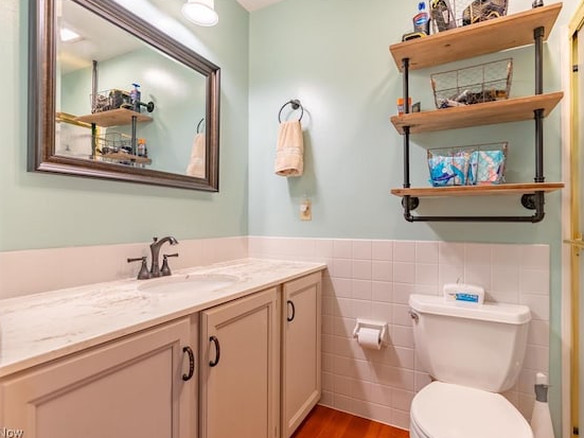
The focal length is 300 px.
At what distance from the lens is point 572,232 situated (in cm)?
128

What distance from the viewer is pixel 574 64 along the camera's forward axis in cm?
129

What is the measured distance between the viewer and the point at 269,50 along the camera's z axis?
2.08 meters

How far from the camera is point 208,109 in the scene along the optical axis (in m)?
1.80

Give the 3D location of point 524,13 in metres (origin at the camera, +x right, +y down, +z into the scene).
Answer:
(0.94, -0.83, 1.19)

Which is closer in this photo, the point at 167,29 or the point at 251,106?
the point at 167,29

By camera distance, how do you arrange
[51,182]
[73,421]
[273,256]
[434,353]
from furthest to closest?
[273,256], [434,353], [51,182], [73,421]

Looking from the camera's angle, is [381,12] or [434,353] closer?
[434,353]

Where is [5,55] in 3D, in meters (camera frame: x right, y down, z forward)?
(-0.92, -0.52, 1.02)

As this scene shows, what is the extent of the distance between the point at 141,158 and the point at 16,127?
45cm

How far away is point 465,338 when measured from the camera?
4.25 feet

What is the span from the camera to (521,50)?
55.5 inches

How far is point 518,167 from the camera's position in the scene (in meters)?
1.40

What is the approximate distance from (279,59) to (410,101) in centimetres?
97

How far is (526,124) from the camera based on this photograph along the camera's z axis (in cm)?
139

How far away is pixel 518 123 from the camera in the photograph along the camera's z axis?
141cm

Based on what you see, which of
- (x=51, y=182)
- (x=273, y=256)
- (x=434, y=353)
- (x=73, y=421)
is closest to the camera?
(x=73, y=421)

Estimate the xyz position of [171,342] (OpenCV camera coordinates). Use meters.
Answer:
(-0.34, 0.35, 0.89)

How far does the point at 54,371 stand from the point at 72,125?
36.5 inches

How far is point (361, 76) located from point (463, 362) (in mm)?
1569

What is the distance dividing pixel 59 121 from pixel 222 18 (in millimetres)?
1255

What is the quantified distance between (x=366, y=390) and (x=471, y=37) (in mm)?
1863

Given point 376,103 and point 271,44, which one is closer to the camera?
point 376,103
